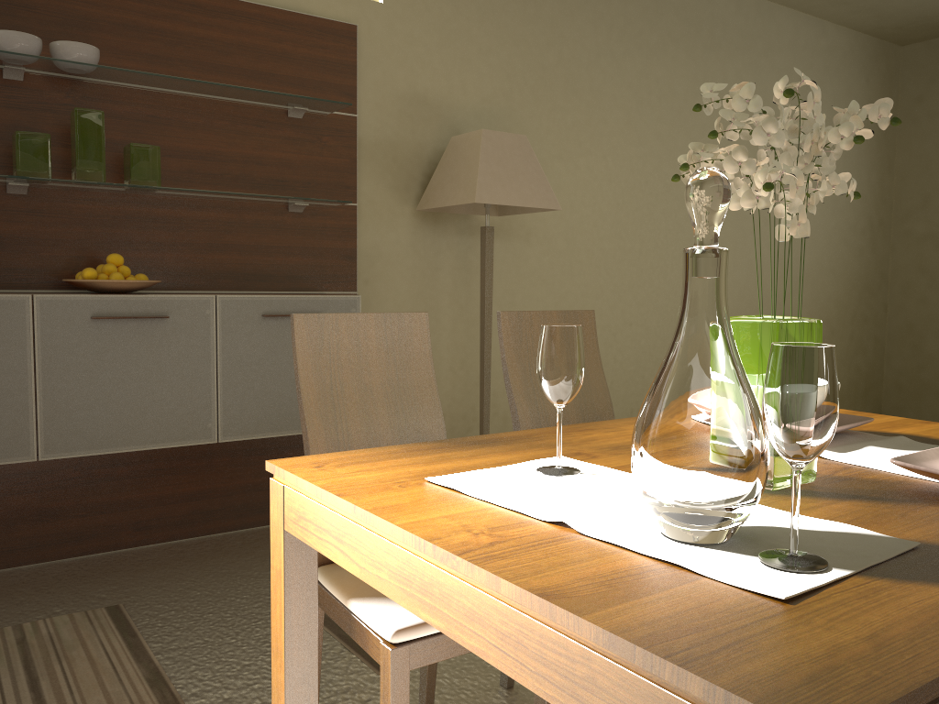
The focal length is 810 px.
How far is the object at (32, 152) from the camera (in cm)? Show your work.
Edge pixels: (32, 132), (32, 177)
Physical size ≈ 15.9 cm
Size in pixels = 177 - 132 = 45 px
Depth = focal length * physical size / size in pixels = 810 * 15.9 / 45 = 286.2 cm
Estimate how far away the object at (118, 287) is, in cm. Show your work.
Edge pixels: (62, 281), (160, 282)
Physical size ≈ 36.3 cm
Size in pixels = sqrt((160 - 62)^2 + (282 - 281)^2) = 98 px
Depth = focal length * physical size / size in pixels = 810 * 36.3 / 98 = 300.0 cm
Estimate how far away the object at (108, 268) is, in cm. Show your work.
Edge pixels: (75, 276), (147, 276)
Physical size ≈ 26.7 cm
Size in pixels = 147 - 75 = 72 px
Depth = focal length * physical size / size in pixels = 810 * 26.7 / 72 = 300.4 cm
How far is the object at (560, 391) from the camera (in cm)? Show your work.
Edge pixels: (559, 324), (559, 476)
Physical size ≈ 23.8 cm
Size in pixels = 476 - 324 = 152 px
Depth = focal length * physical size / size in pixels = 810 * 23.8 / 152 = 126.8 cm
